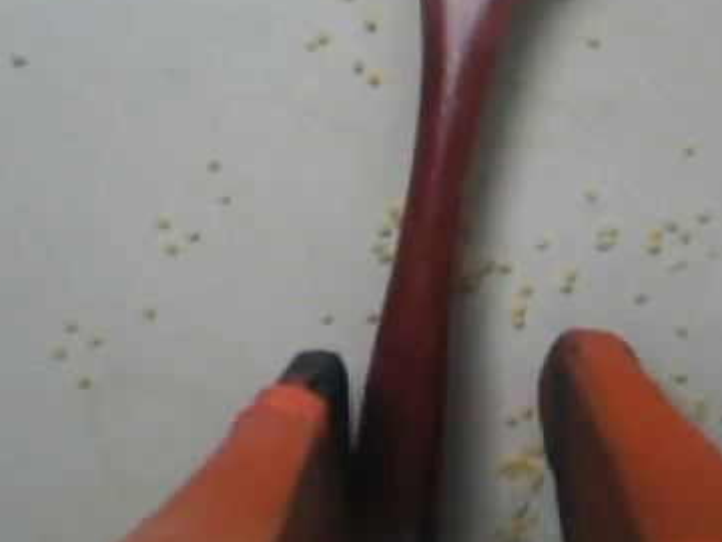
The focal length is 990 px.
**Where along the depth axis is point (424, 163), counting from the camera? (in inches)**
5.0 inches.

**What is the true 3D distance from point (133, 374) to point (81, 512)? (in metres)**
0.020 metres.

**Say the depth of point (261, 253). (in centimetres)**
13.9 centimetres.

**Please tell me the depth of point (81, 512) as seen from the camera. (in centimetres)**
14.5 centimetres.

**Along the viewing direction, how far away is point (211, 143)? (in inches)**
5.4 inches.

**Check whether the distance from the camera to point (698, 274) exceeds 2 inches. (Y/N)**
Y.

